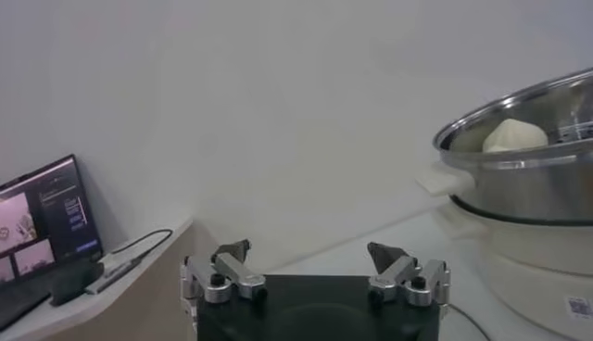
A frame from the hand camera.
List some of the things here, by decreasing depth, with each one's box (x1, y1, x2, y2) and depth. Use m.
1. black laptop: [0, 156, 103, 331]; 0.714 m
2. black computer mouse: [50, 259, 105, 307]; 0.478 m
3. white electric steamer pot: [417, 69, 593, 340]; 0.281 m
4. metal steamer basket: [417, 69, 593, 226]; 0.256 m

